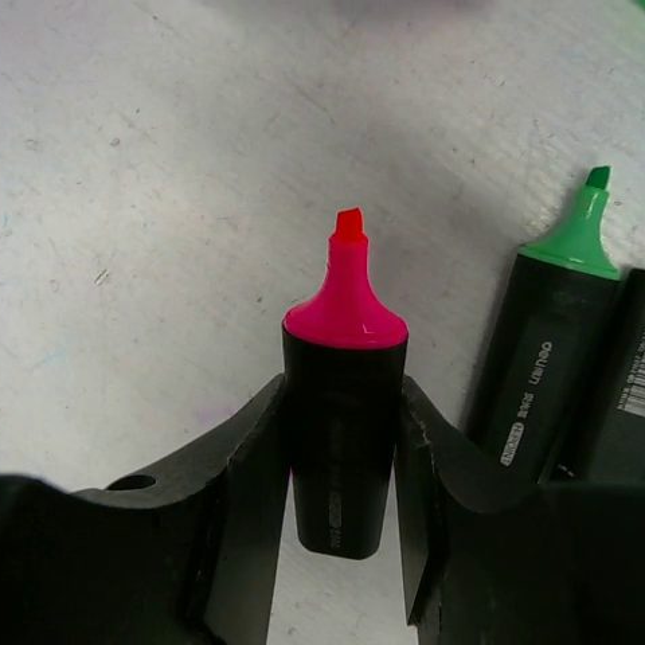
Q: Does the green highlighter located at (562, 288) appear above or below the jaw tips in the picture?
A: The green highlighter located at (562, 288) appears above the jaw tips in the picture.
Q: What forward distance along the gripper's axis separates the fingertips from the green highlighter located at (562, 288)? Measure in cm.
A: About 1.4 centimetres, forward only.
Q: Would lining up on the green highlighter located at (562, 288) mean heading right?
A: Yes
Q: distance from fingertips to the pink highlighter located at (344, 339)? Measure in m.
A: The gap is 0.034 metres.
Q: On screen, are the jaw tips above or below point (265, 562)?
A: In the image, the jaw tips are above point (265, 562).
